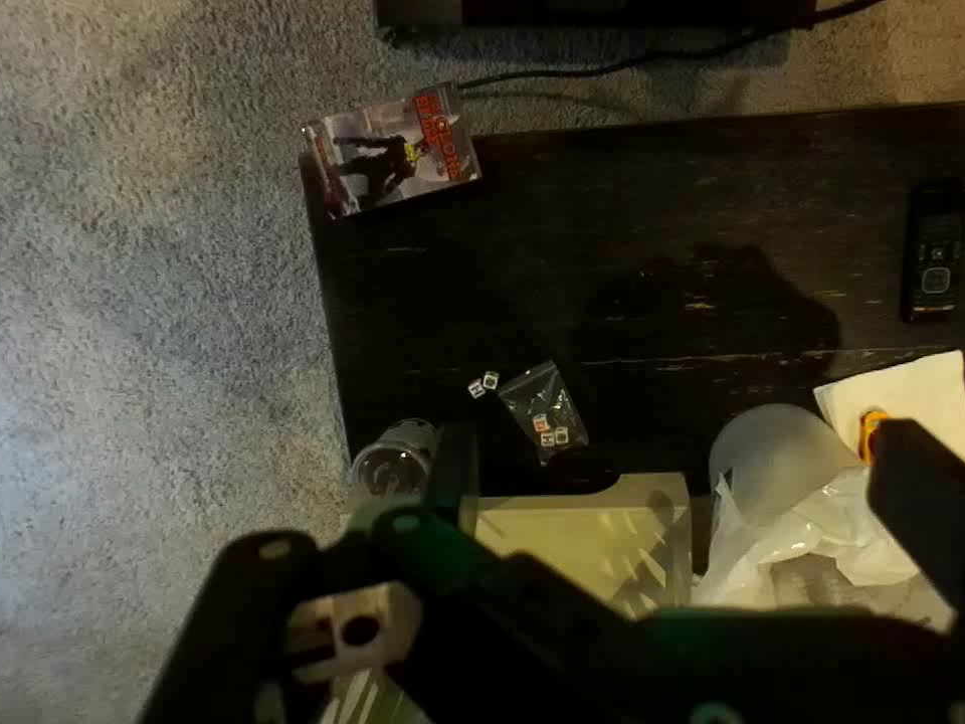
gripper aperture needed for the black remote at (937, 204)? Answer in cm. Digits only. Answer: 6.3
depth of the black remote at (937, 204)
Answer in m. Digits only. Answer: 0.803
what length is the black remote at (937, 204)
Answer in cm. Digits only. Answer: 15.2
